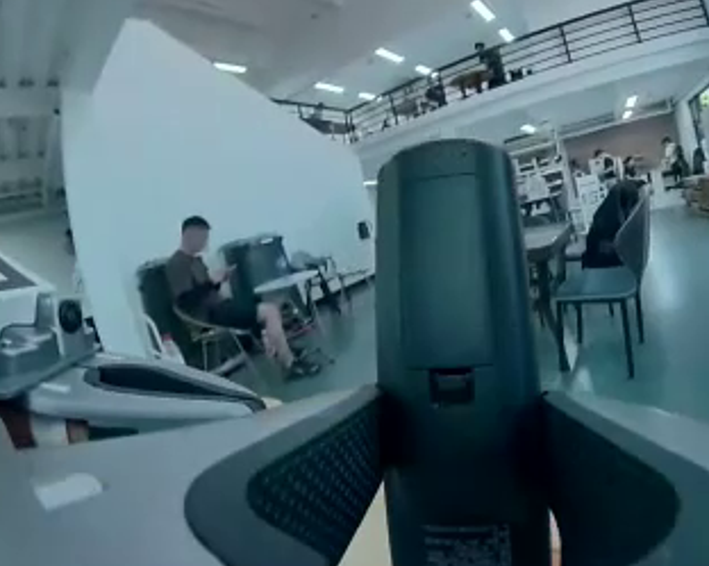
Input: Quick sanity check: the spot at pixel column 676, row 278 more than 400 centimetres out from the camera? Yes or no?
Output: no
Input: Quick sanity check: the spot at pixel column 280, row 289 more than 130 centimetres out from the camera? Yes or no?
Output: yes
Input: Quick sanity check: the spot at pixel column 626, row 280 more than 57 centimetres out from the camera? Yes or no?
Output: yes
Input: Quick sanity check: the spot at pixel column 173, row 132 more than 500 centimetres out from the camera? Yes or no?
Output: no
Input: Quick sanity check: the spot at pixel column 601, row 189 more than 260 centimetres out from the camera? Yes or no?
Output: yes
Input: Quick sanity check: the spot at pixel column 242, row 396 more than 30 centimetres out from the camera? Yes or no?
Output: no
